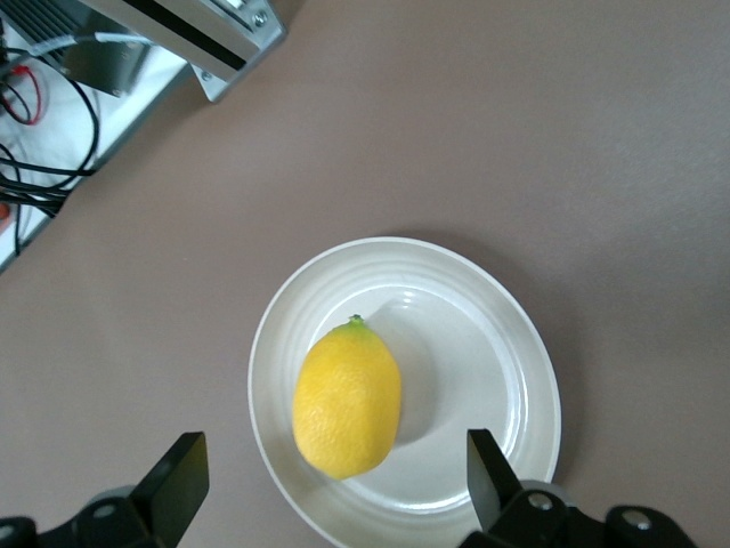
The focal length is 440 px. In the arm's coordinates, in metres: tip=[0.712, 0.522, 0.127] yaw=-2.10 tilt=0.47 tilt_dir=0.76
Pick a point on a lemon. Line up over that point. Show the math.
Lemon: at (346, 411)
Going straight down, the gripper lands at: (432, 373)
Offset right in the image ≈ -0.028 m
Offset up in the image ≈ -0.011 m
Image right, in the arm's axes = (cos(yaw), sin(yaw)) = (cos(-2.10), sin(-2.10)) = (-0.505, -0.863)
Image up, in the arm's axes = (-sin(yaw), cos(yaw)) = (0.863, -0.505)
Move = offset right · image right + offset up · image up = -0.028 · (-0.505, -0.863) + (-0.011) · (0.863, -0.505) = (0.005, 0.030) m
New position = tip + move = (0.712, 0.522) + (0.005, 0.030) = (0.717, 0.552) m
Distance to move = √(0.005² + 0.030²) = 0.030 m
Lined up before moving (within 0.02 m)? 0.030 ≥ 0.02, so no
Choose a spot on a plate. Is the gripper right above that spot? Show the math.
Plate: at (468, 348)
Going straight down, the gripper lands at: (432, 373)
Offset right in the image ≈ 0.023 m
Offset up in the image ≈ 0.017 m
Image right, in the arm's axes = (cos(yaw), sin(yaw)) = (cos(-2.10), sin(-2.10)) = (-0.505, -0.863)
Image up, in the arm's axes = (-sin(yaw), cos(yaw)) = (0.863, -0.505)
Move = offset right · image right + offset up · image up = 0.023 · (-0.505, -0.863) + 0.017 · (0.863, -0.505) = (0.003, -0.028) m
New position = tip + move = (0.712, 0.522) + (0.003, -0.028) = (0.715, 0.494) m
Distance to move = √(0.003² + (-0.028)²) = 0.028 m
Lined up (within 0.02 m)? 0.028 ≥ 0.02, so no
